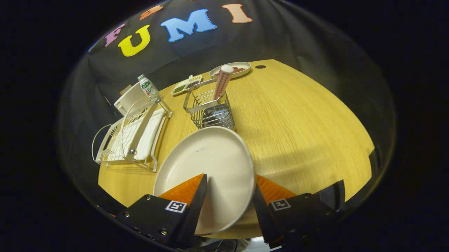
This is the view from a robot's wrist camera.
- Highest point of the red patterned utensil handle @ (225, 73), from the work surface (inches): 6
